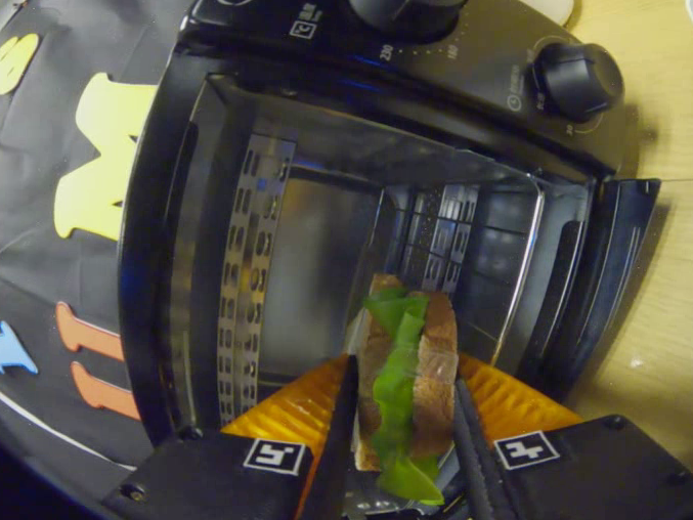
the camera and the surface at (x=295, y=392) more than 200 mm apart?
no
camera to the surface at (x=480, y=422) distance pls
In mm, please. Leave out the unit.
81
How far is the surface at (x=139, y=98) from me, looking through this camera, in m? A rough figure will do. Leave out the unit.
0.42
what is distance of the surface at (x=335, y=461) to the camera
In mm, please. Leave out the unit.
69
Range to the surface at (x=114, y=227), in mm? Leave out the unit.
478
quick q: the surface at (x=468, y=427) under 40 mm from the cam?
no
